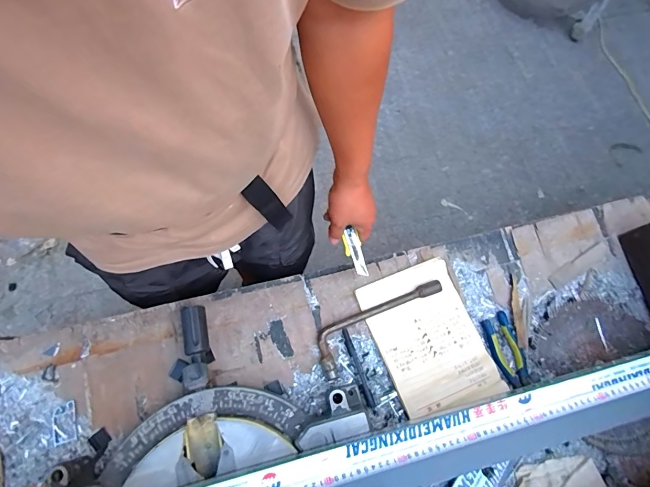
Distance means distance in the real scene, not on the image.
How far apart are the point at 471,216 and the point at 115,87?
146.7 cm

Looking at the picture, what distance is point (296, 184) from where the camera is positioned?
551 millimetres

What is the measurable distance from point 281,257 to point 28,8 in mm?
555

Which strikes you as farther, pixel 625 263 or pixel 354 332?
pixel 625 263

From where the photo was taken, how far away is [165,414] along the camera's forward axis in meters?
0.560

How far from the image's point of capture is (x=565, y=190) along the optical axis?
152.1cm

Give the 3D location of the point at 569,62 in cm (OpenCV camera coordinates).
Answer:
(112.2, -83.1, 170.9)

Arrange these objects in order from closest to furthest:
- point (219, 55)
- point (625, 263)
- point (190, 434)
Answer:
point (219, 55), point (190, 434), point (625, 263)

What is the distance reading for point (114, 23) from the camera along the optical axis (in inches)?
7.14

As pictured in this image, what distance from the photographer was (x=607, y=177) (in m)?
1.539

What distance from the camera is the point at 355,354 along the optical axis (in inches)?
25.38

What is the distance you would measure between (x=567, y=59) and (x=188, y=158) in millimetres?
2035

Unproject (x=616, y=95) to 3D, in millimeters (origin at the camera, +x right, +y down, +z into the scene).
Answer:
(1285, -656, 1644)

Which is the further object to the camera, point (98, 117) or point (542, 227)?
point (542, 227)

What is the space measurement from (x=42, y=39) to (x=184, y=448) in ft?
1.734

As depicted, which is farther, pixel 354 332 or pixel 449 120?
pixel 449 120

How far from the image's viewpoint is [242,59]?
22.5 centimetres

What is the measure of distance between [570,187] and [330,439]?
1.488 meters

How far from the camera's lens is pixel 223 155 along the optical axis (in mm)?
297

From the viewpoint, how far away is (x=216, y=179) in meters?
0.323

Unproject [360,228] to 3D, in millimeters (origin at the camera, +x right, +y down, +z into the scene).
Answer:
(59, -25, 618)

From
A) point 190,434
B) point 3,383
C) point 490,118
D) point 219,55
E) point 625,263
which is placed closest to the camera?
point 219,55

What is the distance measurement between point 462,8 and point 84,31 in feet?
7.179
